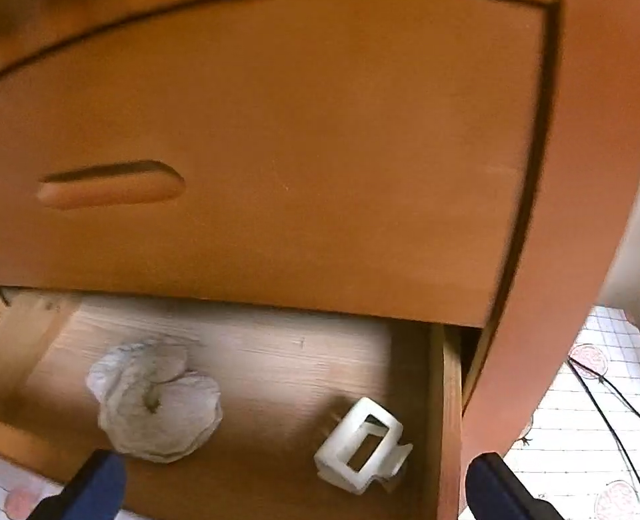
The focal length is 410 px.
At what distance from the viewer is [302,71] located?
5.71 inches

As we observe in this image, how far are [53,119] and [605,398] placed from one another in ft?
2.144

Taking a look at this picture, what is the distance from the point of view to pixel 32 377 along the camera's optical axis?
0.299 meters

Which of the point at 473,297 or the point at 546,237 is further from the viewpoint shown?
the point at 473,297

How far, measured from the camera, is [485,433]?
0.248 metres

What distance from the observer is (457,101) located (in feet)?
0.468

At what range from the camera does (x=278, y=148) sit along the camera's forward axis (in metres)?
0.167

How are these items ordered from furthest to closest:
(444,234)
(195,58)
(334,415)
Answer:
(334,415) > (444,234) > (195,58)

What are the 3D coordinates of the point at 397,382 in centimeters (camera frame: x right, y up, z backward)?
(5.8, -8.8, -29.0)

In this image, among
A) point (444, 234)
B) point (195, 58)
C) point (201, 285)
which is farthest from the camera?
point (201, 285)

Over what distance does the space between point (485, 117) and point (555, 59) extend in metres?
0.038

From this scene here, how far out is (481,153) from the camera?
153 millimetres

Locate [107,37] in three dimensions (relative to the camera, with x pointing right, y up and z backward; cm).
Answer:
(-8.5, 9.9, -13.9)

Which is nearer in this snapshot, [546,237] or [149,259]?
[546,237]

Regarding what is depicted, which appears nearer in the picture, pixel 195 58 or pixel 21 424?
pixel 195 58

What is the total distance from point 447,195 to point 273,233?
0.081 metres

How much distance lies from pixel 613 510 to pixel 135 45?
1.945 feet

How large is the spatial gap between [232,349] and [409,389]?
0.473ft

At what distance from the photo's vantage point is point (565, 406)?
451mm

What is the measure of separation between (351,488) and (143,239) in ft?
0.617

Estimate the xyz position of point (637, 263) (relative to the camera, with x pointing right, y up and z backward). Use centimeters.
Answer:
(51.5, 2.1, -52.4)

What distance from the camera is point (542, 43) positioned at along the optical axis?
0.119 m

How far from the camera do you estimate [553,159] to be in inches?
5.47
